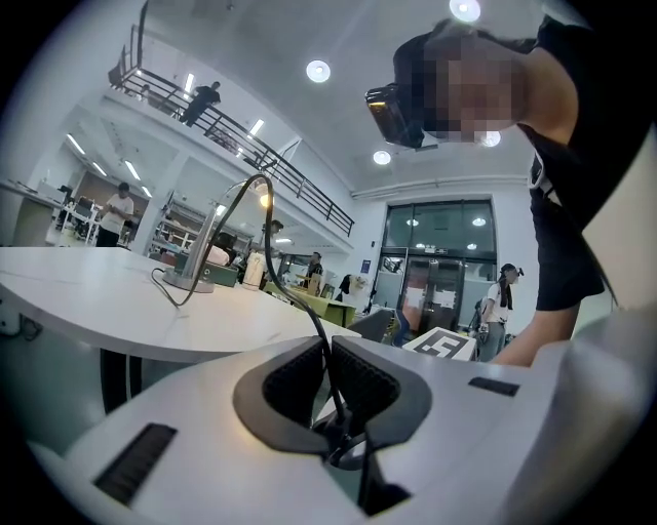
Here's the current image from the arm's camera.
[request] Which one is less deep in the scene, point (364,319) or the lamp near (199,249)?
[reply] the lamp near (199,249)
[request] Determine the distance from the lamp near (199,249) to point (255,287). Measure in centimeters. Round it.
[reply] 37 cm
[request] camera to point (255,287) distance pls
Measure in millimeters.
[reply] 694 mm
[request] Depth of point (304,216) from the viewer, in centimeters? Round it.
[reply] 391 cm
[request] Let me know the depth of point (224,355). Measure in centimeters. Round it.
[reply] 14 cm
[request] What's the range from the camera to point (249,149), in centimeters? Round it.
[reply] 304 cm
